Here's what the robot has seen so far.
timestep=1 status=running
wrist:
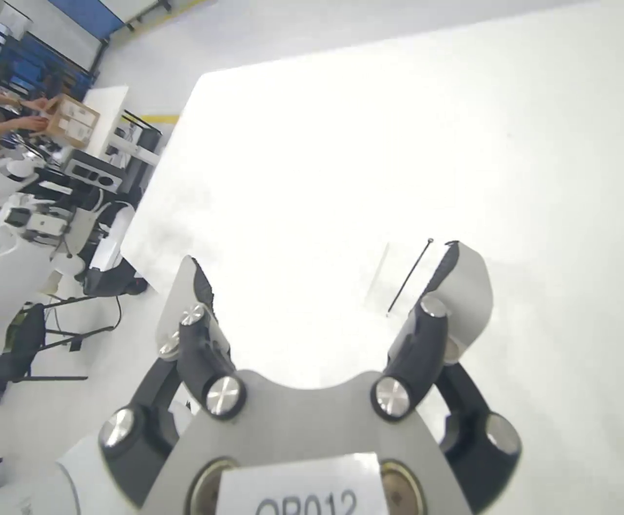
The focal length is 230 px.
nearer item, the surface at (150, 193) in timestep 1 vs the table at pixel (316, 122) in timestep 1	The table at pixel (316, 122) in timestep 1
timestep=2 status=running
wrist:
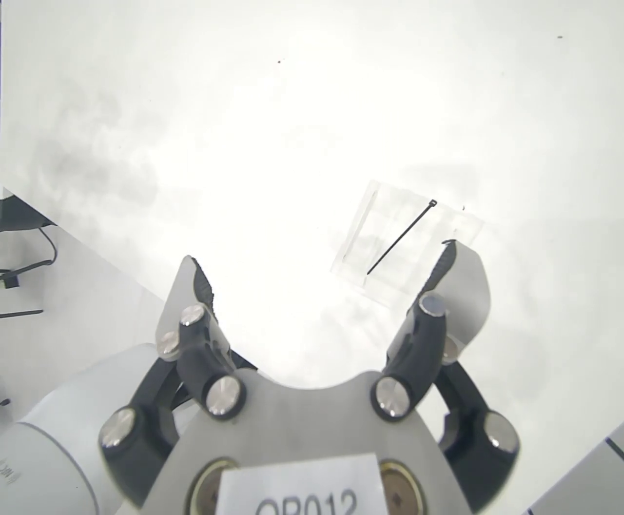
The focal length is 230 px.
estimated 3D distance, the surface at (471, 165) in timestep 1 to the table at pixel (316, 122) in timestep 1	25.3 cm
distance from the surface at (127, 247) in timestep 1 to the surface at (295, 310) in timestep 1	59.5 cm
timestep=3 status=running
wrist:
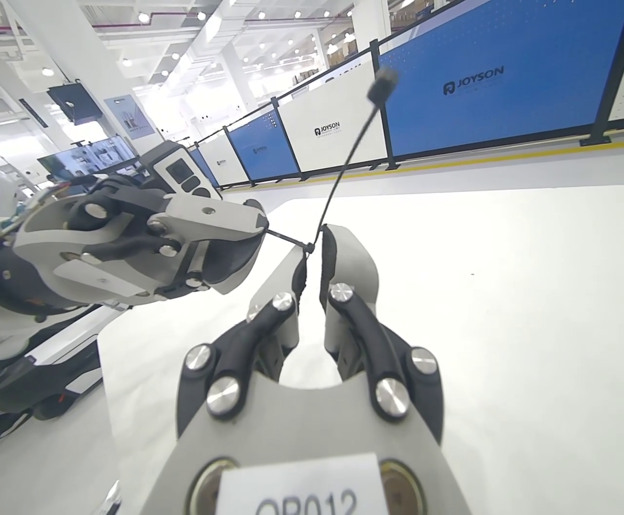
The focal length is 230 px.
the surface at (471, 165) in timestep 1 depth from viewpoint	25.9 cm
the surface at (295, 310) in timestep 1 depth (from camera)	32.6 cm
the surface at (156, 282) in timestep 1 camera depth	51.2 cm
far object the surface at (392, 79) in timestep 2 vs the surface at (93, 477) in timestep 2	The surface at (93, 477) in timestep 2
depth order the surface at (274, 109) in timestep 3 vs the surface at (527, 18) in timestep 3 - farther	The surface at (274, 109) in timestep 3
